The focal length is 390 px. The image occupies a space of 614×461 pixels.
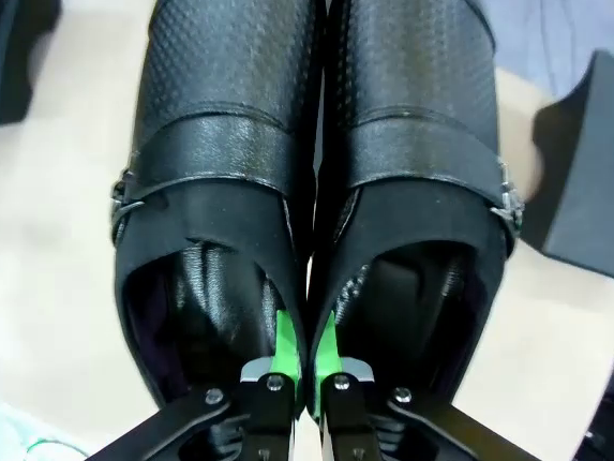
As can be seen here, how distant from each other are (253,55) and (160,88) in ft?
0.107

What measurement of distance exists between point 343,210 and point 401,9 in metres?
0.072

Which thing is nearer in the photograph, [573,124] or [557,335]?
[573,124]

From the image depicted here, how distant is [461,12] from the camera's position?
11.5 cm

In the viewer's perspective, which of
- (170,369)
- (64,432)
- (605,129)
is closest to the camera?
(170,369)

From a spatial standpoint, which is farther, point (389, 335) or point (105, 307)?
point (105, 307)

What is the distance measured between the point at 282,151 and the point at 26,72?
0.427 metres

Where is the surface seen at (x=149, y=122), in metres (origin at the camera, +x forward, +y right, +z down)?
(0.114, -0.050, -0.034)

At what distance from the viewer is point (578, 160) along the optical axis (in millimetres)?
337

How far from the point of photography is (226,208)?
10.0 centimetres

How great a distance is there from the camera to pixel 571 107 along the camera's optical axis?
0.346m

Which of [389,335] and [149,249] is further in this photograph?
[389,335]

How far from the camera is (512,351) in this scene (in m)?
0.435

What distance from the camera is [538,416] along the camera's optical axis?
1.472 ft

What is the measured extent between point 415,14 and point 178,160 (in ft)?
0.296

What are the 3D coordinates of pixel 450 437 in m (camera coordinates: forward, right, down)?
(0.084, 0.036, 0.052)

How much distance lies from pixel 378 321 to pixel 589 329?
0.505 meters

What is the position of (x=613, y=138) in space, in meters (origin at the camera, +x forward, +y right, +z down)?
(0.327, 0.341, -0.101)

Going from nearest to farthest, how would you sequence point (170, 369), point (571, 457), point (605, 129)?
point (170, 369) → point (605, 129) → point (571, 457)

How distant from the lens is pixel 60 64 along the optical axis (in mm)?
371

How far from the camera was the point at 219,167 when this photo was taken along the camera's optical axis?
102 mm

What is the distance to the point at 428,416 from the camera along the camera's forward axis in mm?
91

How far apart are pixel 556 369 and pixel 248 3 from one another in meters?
0.567
